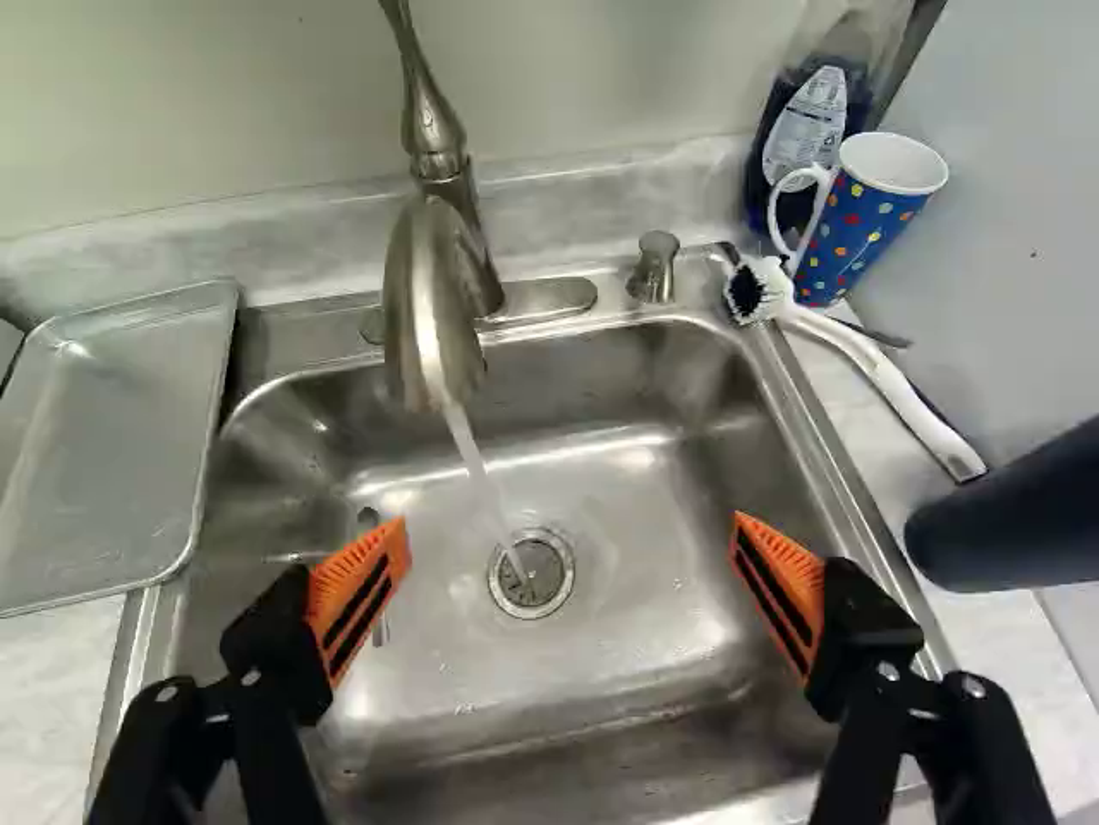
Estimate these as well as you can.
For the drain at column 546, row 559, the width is 111 millimetres.
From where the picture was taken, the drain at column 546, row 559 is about 547 millimetres away.
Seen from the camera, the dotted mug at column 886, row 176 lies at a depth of 340 millimetres.
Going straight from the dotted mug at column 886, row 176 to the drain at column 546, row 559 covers 529 millimetres.
